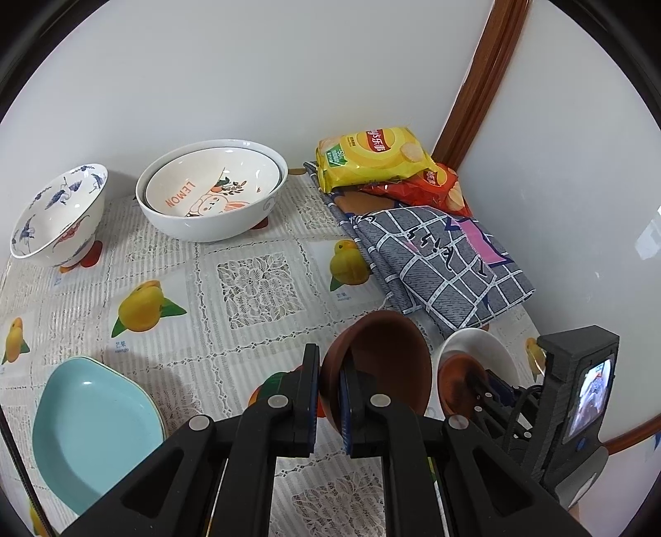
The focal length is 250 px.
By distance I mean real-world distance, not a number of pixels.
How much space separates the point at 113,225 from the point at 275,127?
0.979 ft

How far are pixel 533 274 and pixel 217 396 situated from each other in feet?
1.968

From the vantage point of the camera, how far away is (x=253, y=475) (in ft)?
0.153

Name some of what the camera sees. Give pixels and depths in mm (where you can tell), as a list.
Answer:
- tablecloth (256,285): 265 mm
- nested white bowls (213,190): 323 mm
- blue-patterned bowl (58,215)
- dark brown bowl (382,364): 137 mm
- pale blue dish (91,430)

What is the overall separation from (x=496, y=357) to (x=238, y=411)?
261mm

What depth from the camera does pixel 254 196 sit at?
12.88 inches

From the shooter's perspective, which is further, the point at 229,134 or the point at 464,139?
the point at 464,139

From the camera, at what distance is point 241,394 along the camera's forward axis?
0.199 m

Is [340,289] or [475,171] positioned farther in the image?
[475,171]

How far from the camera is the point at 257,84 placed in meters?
0.280

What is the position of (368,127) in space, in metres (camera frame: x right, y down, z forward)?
(0.083, -0.313, 0.420)

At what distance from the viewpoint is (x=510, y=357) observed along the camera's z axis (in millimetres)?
212

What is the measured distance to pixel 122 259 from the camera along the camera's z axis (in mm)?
240

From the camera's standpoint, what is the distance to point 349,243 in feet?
1.053

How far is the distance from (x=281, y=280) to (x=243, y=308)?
53 mm

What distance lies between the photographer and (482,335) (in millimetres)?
224

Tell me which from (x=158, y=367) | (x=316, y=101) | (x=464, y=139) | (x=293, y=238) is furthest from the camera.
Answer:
(x=464, y=139)

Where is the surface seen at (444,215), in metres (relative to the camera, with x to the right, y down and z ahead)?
(0.182, -0.112, 0.350)
